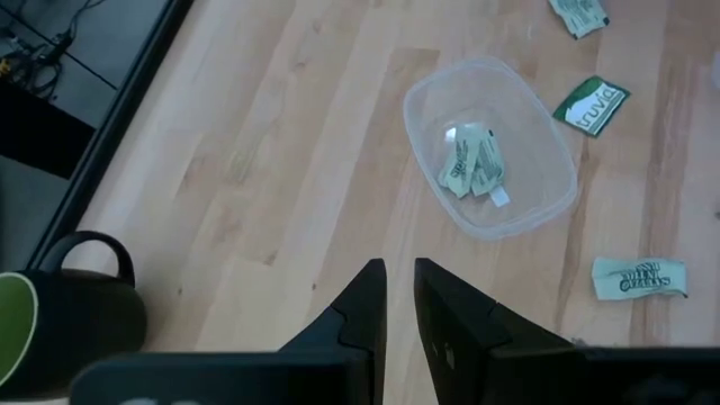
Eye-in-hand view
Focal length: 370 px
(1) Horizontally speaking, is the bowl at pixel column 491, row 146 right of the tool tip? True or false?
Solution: true
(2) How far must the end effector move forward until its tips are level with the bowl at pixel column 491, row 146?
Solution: About 21.8 cm, forward only.
